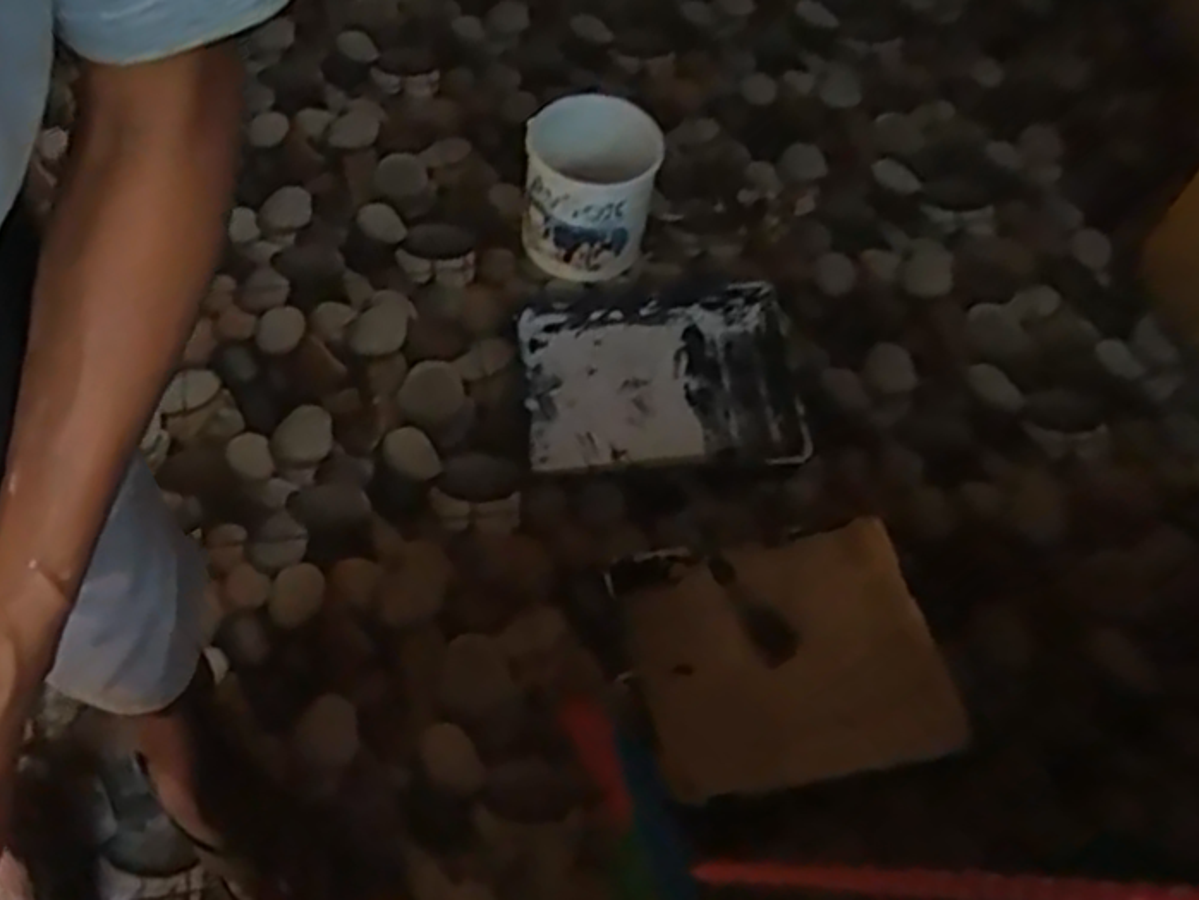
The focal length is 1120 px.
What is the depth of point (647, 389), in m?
1.469
